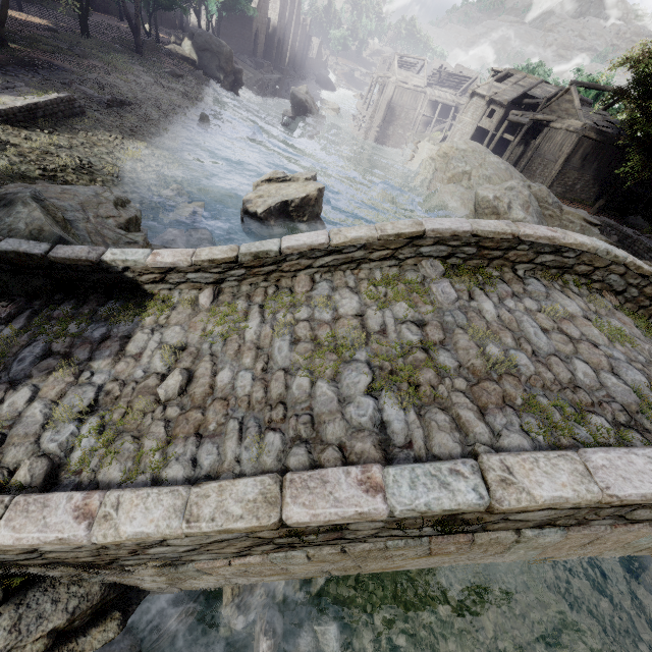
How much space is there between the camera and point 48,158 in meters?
9.36

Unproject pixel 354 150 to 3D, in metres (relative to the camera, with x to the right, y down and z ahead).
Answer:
(2.92, -18.31, 33.97)

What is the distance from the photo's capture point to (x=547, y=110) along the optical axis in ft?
105

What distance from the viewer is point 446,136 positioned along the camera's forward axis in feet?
149

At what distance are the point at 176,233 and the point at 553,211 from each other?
22.2 m

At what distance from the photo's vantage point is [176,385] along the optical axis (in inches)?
157

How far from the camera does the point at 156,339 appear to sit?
4.68 meters

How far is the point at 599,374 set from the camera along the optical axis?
3.90 meters

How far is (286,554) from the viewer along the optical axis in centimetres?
295

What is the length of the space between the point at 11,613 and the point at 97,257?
4.26 metres

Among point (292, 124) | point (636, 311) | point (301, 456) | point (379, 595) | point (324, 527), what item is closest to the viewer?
point (324, 527)

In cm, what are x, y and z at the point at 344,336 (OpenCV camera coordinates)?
(24, 14, 417)

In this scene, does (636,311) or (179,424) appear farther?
(636,311)

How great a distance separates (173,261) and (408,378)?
391 cm

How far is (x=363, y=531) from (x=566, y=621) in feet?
20.6

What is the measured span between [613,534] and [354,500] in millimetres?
2409

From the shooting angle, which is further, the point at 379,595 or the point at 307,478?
the point at 379,595

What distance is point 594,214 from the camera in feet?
86.1

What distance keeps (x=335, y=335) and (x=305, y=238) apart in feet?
5.56

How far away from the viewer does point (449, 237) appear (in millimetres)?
5004

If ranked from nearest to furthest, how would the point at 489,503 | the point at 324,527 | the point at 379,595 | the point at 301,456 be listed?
1. the point at 489,503
2. the point at 324,527
3. the point at 301,456
4. the point at 379,595

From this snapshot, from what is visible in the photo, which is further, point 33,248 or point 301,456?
point 33,248

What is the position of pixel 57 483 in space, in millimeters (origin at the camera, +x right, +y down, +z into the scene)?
(-2675, 1568, 3248)
